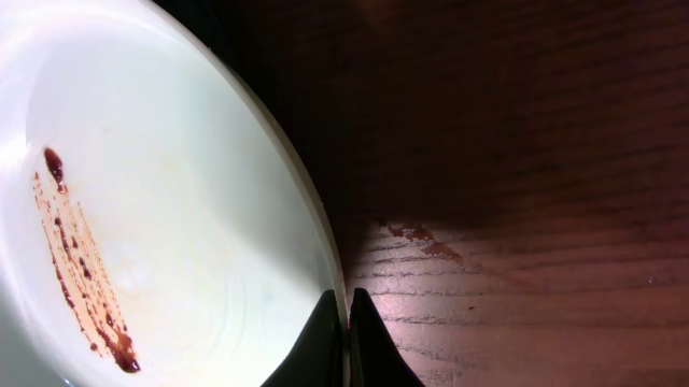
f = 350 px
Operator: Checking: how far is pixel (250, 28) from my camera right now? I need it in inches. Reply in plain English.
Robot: 4.1 in.
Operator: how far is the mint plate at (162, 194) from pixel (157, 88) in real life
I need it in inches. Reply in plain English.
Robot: 1.3 in
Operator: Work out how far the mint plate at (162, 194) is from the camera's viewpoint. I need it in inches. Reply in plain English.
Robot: Its depth is about 4.4 in.
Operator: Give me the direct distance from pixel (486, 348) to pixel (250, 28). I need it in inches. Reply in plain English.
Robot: ~4.9 in
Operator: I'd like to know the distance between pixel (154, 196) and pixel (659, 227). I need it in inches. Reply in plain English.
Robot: The distance is about 5.7 in.
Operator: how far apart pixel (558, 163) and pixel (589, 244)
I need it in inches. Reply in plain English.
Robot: roughly 1.0 in
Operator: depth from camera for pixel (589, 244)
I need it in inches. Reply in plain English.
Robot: Maybe 3.8 in.
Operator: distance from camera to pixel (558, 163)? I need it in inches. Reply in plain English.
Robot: It's about 3.6 in away.
